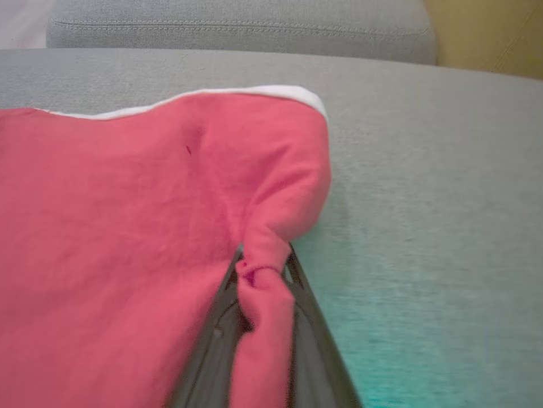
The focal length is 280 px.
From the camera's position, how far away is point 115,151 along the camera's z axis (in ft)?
0.408

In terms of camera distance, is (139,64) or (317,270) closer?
(317,270)

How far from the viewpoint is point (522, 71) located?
0.355m

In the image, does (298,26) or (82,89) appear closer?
(82,89)

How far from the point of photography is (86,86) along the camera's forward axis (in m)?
0.186

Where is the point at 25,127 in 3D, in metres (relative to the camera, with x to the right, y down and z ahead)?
(-0.117, -0.037, 0.129)

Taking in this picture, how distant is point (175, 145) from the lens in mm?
125

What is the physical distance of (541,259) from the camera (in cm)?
12.8

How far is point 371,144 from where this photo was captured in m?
0.165

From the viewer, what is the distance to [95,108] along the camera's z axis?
170 millimetres

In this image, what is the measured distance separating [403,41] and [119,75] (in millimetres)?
361

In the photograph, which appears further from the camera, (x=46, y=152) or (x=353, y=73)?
(x=353, y=73)

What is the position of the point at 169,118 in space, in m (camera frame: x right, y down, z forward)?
(-0.048, -0.039, 0.131)

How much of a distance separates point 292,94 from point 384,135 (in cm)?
7.4

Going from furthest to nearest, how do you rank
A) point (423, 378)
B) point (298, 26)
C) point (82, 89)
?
1. point (298, 26)
2. point (82, 89)
3. point (423, 378)

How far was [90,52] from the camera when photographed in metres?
0.225

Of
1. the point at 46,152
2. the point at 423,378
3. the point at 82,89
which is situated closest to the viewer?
the point at 423,378

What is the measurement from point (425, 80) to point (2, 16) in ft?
5.461

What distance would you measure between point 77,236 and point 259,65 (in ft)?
0.588

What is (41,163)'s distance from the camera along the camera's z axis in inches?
4.71

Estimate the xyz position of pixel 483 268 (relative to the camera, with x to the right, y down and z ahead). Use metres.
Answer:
(0.093, 0.028, 0.122)

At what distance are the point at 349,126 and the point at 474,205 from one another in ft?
0.259
